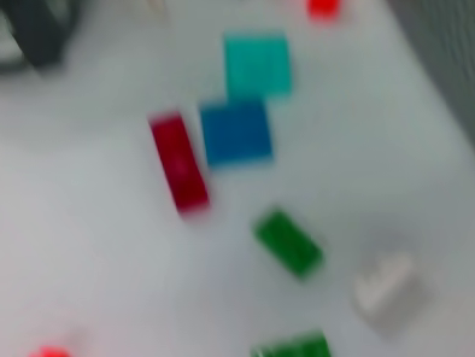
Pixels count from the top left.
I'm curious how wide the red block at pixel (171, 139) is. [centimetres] Somewhere near 1.4 cm.
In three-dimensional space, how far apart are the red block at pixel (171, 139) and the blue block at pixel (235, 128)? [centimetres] roughly 3.1 cm
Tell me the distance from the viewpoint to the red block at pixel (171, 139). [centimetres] Looks like 34.3 cm.
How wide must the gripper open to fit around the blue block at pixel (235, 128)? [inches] Best guess: 1.2 in.
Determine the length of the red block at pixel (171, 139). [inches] About 1.9 in, I think.
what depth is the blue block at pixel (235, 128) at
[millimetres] Estimated at 350 mm.
